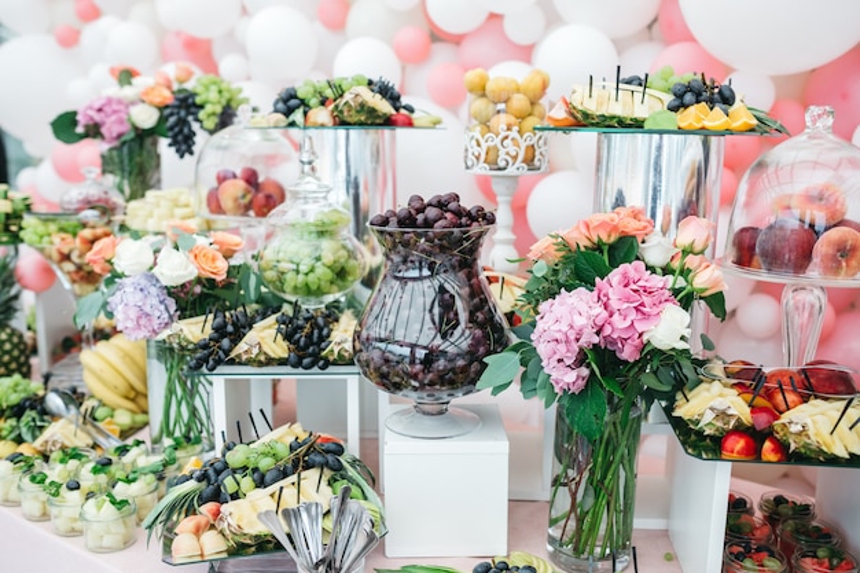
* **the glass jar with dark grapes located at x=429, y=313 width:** 0.21 metres.
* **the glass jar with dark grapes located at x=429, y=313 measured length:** 0.37 metres.
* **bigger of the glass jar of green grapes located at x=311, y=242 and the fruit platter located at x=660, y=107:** The fruit platter.
